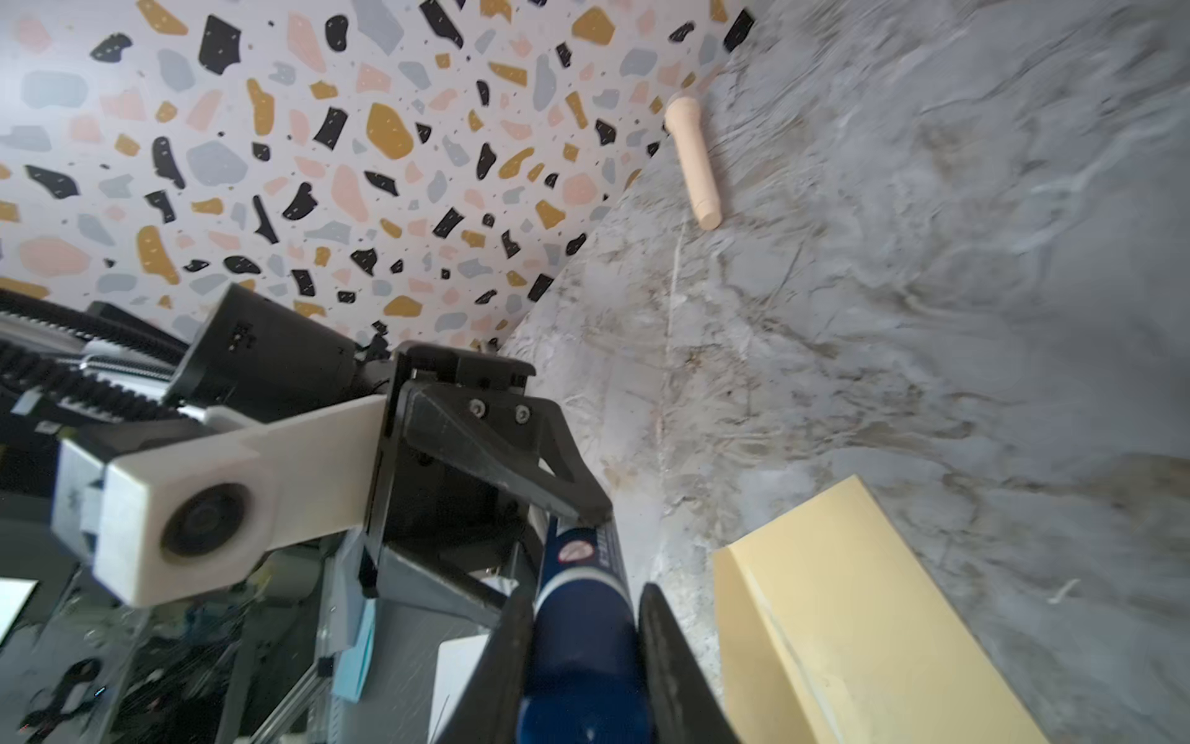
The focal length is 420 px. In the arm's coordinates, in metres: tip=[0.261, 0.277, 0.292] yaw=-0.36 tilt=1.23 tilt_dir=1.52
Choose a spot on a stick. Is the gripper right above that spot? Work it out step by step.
Stick: at (583, 617)
Spot straight below the gripper: (581, 606)
Gap right in the image ≈ 0.010 m
Gap up in the image ≈ -0.004 m
Image right, in the arm's axes = (cos(yaw), sin(yaw)) = (cos(-0.36), sin(-0.36)) = (0.936, -0.352)
Image up, in the arm's axes = (-sin(yaw), cos(yaw)) = (0.352, 0.936)
Move = gap right × image right + gap up × image up = 0.010 × (0.936, -0.352) + (-0.004) × (0.352, 0.936) = (0.008, -0.007) m
Goal = tip + move = (0.261, 0.277) + (0.008, -0.007) = (0.269, 0.270) m
Length of the move = √(0.008² + (-0.007)²) = 0.011 m
Lined up (within 0.02 m)? 0.011 < 0.02, so yes
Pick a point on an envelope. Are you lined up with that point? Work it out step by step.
Envelope: at (855, 612)
Spot straight below the gripper: (581, 606)
Gap right in the image ≈ 0.001 m
Gap up in the image ≈ 0.027 m
Image right, in the arm's axes = (cos(yaw), sin(yaw)) = (cos(-0.36), sin(-0.36)) = (0.936, -0.352)
Image up, in the arm's axes = (-sin(yaw), cos(yaw)) = (0.352, 0.936)
Move = gap right × image right + gap up × image up = 0.001 × (0.936, -0.352) + 0.027 × (0.352, 0.936) = (0.010, 0.025) m
Goal = tip + move = (0.261, 0.277) + (0.010, 0.025) = (0.271, 0.302) m
Length of the move = √(0.010² + 0.025²) = 0.027 m
Lined up (within 0.02 m)? 0.027 ≥ 0.02, so no
